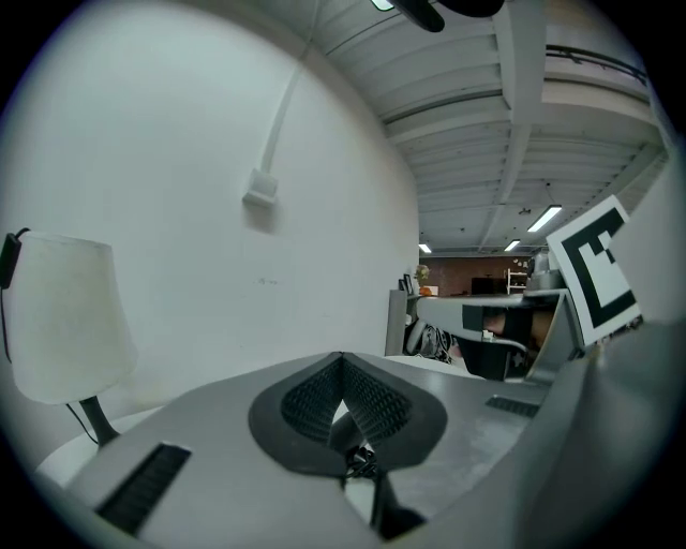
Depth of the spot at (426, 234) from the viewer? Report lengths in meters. Approx. 4.022 meters.
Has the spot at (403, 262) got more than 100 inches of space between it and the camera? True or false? False.
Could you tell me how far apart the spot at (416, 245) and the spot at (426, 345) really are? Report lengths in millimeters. Approx. 1155 millimeters.
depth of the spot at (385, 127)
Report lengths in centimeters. Approx. 117.7 centimeters.
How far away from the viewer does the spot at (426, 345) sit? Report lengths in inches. Approx. 49.6 inches.
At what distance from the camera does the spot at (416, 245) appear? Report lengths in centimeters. Approx. 184.5 centimeters.
